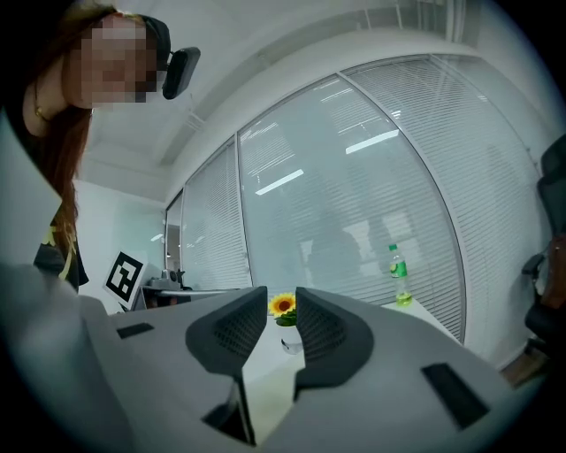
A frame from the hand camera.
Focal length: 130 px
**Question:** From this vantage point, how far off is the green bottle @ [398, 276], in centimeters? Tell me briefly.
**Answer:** The green bottle @ [398, 276] lies at roughly 37.3 cm from the camera.

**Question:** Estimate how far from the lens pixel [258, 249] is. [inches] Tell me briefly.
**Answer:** Looking through the camera, pixel [258, 249] is about 31.3 in away.

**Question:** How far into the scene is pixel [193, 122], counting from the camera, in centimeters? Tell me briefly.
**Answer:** The camera is separated from pixel [193, 122] by 158.4 cm.

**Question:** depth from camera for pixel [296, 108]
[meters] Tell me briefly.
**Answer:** In this image, the depth of pixel [296, 108] is roughly 0.846 m.

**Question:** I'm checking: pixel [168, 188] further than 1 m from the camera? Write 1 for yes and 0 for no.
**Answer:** 1

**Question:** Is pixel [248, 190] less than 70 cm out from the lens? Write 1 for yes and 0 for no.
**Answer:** 0

